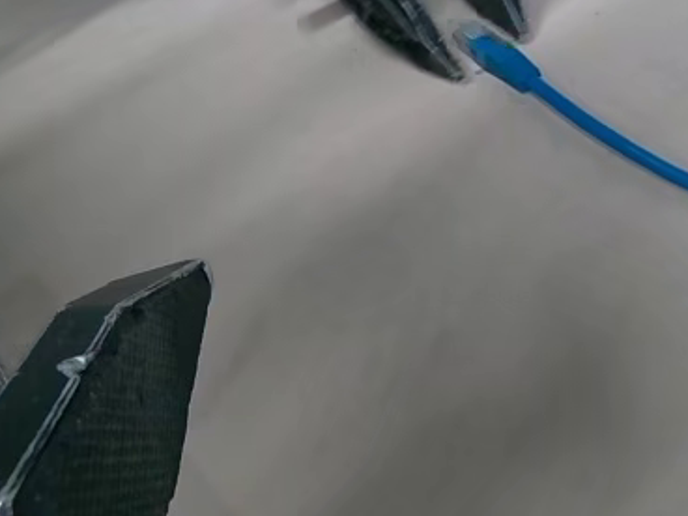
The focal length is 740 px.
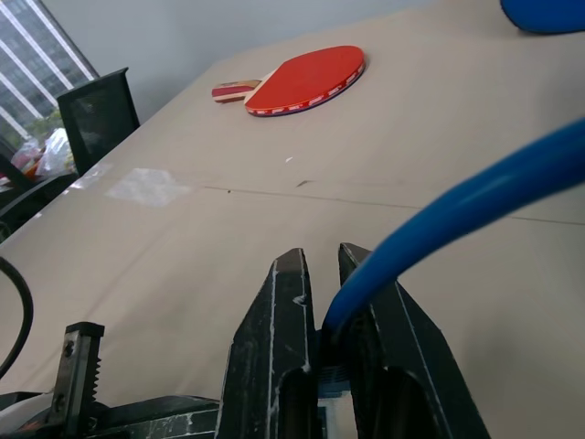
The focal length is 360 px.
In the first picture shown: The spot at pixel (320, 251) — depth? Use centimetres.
About 21.4 cm.
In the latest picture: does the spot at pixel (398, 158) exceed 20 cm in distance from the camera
yes
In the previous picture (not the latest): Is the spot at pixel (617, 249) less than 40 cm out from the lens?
yes
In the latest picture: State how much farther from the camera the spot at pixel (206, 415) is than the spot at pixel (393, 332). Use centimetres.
It's 5.0 cm farther away.
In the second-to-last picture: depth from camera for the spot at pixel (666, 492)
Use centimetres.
Maybe 15.3 cm.
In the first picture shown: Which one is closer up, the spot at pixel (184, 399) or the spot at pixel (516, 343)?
The spot at pixel (184, 399), it seems.
